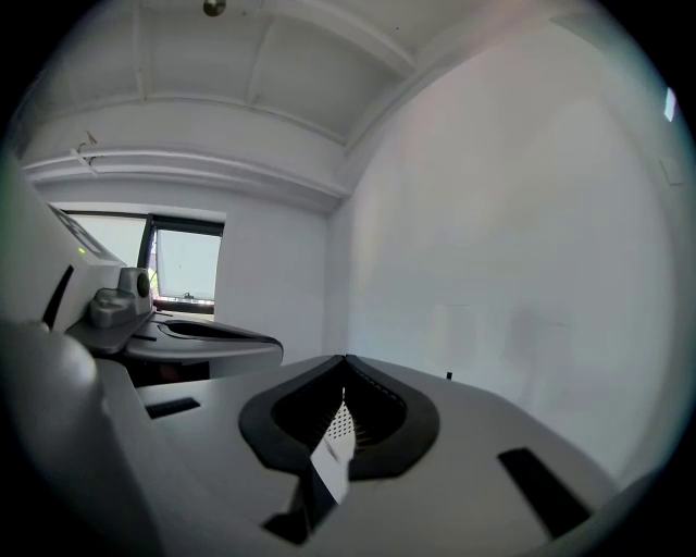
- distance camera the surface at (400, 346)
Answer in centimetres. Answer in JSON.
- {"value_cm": 83.7}
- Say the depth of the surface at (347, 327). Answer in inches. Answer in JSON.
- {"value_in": 50.5}
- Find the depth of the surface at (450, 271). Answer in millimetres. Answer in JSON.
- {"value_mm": 642}
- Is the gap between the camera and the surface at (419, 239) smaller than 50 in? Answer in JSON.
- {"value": true}
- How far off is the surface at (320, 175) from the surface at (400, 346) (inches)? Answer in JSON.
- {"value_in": 72.7}
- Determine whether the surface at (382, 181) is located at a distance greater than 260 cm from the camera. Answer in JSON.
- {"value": false}
